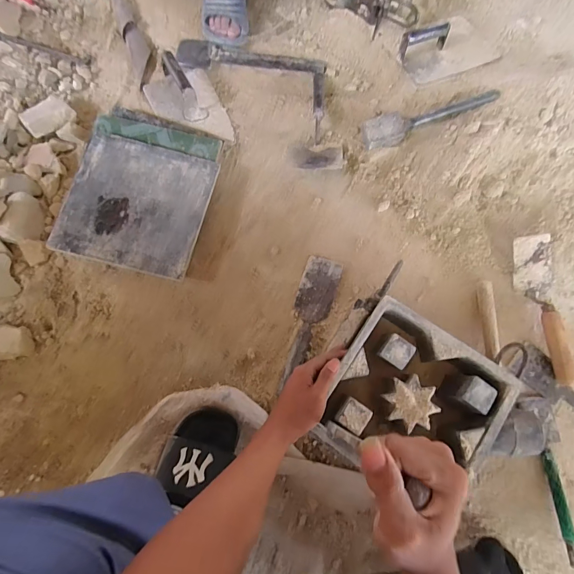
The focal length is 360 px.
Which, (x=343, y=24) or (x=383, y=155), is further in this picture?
(x=343, y=24)

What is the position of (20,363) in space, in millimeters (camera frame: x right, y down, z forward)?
(-485, 138, 649)

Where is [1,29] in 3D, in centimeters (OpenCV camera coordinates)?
(-61.8, -55.6, 77.3)

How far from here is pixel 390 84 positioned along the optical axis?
79.0 centimetres

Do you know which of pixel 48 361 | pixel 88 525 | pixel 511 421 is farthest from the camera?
pixel 48 361

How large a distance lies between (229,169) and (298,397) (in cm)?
51.0

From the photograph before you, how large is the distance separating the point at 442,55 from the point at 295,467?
88.9 centimetres

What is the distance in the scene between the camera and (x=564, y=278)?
68.7 centimetres

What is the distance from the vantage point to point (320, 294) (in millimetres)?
681

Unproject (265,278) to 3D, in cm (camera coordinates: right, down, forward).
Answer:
(-4.1, -1.6, 69.9)

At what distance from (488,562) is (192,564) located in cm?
48.7

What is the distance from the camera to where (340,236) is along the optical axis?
715mm

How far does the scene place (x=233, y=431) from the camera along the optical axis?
61.1 centimetres

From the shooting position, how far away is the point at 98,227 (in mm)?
662

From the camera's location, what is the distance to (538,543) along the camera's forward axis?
0.57 meters

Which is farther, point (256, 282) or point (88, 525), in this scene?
point (256, 282)

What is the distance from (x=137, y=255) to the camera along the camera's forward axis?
65.9 cm

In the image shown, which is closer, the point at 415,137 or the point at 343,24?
the point at 415,137

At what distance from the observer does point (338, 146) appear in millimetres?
754

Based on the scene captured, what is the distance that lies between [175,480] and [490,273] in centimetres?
65.5

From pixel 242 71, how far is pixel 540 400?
90.2 cm

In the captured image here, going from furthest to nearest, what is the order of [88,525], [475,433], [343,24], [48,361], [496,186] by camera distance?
[343,24] → [496,186] → [48,361] → [475,433] → [88,525]

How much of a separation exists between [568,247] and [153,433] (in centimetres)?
85.0
